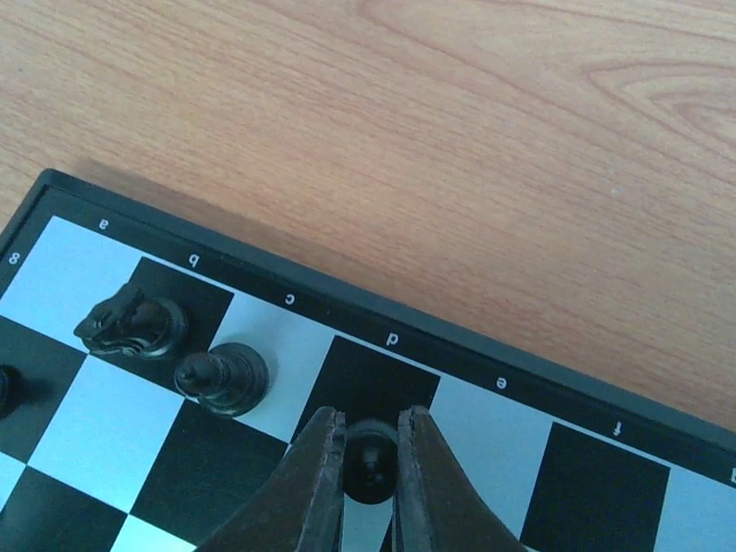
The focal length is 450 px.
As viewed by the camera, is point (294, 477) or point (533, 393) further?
point (533, 393)

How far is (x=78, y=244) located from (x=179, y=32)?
9.6 cm

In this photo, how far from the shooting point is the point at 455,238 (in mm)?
151

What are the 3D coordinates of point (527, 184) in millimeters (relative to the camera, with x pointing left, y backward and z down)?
(-55, -156, -31)

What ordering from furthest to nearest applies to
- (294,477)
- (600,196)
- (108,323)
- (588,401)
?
(600,196), (588,401), (108,323), (294,477)

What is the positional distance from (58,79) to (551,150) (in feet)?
0.614

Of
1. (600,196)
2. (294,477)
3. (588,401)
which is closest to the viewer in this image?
(294,477)

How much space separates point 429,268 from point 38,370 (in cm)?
11.9

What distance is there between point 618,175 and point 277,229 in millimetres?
120

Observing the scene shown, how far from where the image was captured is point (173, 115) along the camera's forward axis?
16.6 cm

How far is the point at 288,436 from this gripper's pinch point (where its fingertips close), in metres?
0.035

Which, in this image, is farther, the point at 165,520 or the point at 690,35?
the point at 690,35

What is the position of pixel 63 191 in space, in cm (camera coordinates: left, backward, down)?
(9.6, -14.1, -2.6)

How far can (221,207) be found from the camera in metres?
0.155

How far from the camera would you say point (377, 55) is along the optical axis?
0.171 metres

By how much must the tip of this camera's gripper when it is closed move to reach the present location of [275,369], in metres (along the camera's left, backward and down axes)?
(0.027, -0.029, -0.006)

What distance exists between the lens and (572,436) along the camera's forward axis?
0.118m

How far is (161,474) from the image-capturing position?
0.386 feet

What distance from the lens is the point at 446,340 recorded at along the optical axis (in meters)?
0.126

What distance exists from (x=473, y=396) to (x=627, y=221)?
84 millimetres

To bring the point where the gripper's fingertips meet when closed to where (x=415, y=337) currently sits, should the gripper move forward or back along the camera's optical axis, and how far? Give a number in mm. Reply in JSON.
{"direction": "forward", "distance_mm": 30}

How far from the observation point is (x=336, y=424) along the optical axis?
80 millimetres

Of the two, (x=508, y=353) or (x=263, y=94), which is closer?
(x=508, y=353)

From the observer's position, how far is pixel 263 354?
4.95 inches

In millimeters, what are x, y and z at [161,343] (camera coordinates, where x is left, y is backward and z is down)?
(56, -121, 19)

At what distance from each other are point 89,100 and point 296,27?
84mm

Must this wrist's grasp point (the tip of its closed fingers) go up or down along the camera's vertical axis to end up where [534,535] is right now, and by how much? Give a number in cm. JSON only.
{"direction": "down", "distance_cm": 3.3}
